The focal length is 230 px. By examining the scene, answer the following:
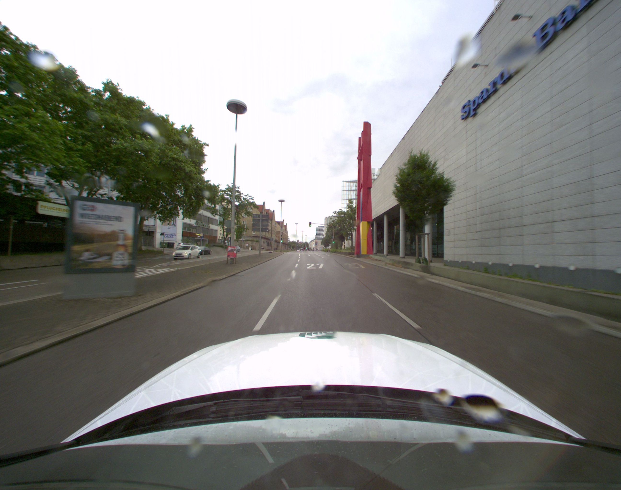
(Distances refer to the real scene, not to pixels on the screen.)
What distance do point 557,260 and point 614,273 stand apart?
201cm

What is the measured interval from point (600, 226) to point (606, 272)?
5.46ft

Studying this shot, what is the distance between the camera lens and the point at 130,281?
6.54 meters

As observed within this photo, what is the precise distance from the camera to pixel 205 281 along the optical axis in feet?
31.3

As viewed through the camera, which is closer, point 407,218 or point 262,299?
point 262,299

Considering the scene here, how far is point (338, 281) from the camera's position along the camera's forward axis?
985cm

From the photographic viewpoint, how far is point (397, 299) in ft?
21.2

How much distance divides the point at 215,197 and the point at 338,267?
24.8 meters

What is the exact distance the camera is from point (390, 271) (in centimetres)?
1325

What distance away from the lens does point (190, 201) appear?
109 ft

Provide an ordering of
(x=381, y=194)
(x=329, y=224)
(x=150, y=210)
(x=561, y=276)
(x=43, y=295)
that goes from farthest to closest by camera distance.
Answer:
1. (x=329, y=224)
2. (x=381, y=194)
3. (x=150, y=210)
4. (x=561, y=276)
5. (x=43, y=295)

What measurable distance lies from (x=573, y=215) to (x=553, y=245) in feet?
4.79

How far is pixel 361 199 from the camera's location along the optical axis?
2976cm

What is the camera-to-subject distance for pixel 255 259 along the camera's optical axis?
22.7 meters

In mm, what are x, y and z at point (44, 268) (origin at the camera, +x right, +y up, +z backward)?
(-17124, -1569, -14708)

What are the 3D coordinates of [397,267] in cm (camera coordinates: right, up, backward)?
(526, -149, -1482)

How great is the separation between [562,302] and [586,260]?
635cm

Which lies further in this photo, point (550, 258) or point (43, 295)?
point (550, 258)

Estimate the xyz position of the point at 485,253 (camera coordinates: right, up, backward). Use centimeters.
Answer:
(1075, -61, -1469)

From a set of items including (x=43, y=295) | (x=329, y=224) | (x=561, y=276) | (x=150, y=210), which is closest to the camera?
(x=43, y=295)

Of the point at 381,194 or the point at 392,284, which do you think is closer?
the point at 392,284

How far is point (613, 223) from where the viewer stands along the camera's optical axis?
830 cm

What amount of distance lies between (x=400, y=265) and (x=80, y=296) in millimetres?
15060
